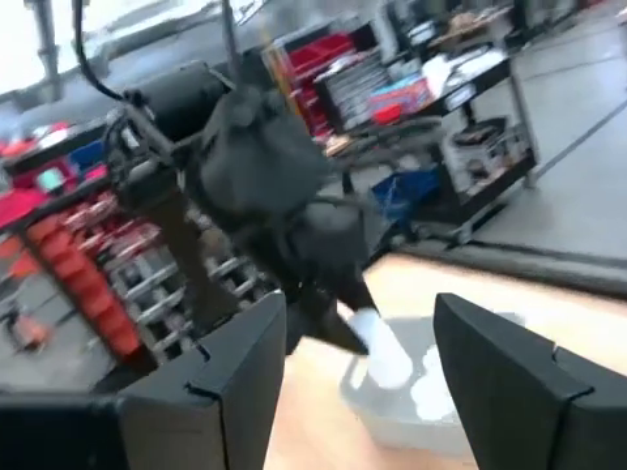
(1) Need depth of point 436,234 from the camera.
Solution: I'd say 2.61 m.
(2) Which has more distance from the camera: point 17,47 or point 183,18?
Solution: Point 183,18 is further away.
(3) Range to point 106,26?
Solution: I'd estimate 4.44 m.
